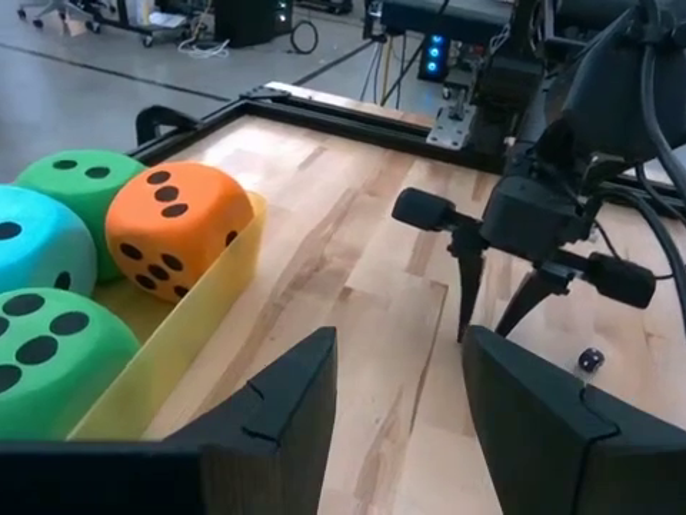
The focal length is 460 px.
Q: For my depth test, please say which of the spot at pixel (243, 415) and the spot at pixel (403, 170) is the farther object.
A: The spot at pixel (403, 170).
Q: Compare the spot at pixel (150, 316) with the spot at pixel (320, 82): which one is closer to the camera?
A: The spot at pixel (150, 316).
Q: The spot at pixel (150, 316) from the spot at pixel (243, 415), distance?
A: About 31.9 cm.
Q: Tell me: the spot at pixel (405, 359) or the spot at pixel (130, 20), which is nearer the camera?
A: The spot at pixel (405, 359).
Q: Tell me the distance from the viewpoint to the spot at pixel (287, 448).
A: About 6.1 cm.
